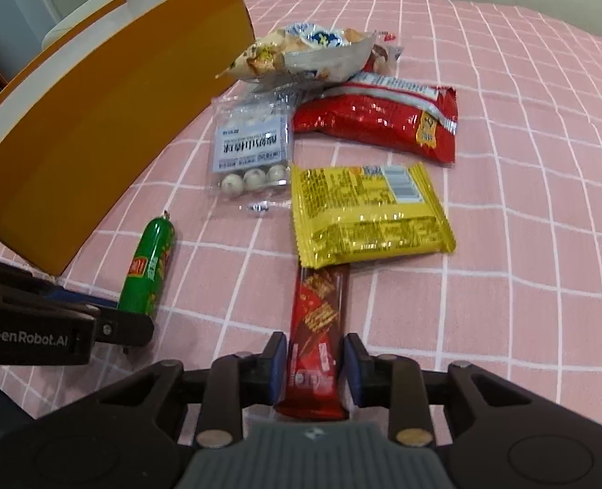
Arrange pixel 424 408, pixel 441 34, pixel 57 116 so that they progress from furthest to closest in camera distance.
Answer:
pixel 441 34 → pixel 57 116 → pixel 424 408

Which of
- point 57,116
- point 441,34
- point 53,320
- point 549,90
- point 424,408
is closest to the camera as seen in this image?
point 424,408

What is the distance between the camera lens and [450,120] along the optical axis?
0.227 meters

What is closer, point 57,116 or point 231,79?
point 57,116

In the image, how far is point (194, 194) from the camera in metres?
0.242

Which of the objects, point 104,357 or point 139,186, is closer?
point 104,357

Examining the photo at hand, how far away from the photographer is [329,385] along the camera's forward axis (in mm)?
126

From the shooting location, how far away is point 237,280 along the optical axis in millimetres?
201

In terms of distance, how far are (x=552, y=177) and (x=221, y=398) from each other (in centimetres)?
25.2

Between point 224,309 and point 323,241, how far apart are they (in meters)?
0.072

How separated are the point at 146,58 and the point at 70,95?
0.228ft

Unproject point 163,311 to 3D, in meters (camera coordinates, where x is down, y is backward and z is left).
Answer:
(0.041, -0.197, 0.086)

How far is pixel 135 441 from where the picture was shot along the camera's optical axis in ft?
0.166

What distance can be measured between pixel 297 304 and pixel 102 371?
0.142 metres

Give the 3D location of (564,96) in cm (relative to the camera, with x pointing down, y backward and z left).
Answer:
(-15.2, -23.7, -25.7)

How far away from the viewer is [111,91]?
0.686ft

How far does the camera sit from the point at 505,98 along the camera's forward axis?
243 mm

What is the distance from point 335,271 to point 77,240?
214 millimetres

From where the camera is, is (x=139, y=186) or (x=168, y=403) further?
(x=139, y=186)

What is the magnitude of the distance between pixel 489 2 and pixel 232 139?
51.6 cm

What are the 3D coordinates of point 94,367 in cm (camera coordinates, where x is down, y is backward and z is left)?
(8.1, -18.7, 14.1)

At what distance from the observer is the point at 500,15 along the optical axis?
346 millimetres

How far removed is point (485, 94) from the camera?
0.817 ft
